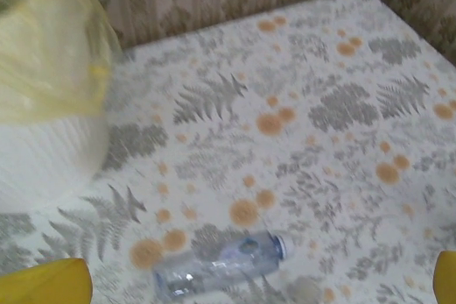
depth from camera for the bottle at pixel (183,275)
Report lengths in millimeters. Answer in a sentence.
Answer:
Measured from the camera, the bottle at pixel (183,275) is 446 mm away.
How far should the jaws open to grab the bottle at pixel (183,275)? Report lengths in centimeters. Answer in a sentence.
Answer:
The physical width of the bottle at pixel (183,275) comes out to 4.8 cm.
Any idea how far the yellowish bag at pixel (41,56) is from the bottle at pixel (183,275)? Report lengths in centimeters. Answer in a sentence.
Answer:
The distance of the yellowish bag at pixel (41,56) from the bottle at pixel (183,275) is about 30.6 cm.
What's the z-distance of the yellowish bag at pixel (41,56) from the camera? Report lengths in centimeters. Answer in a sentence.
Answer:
The yellowish bag at pixel (41,56) is at a depth of 28.6 cm.
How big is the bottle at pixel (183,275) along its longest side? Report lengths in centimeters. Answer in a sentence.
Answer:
End to end, the bottle at pixel (183,275) spans about 17.9 cm.
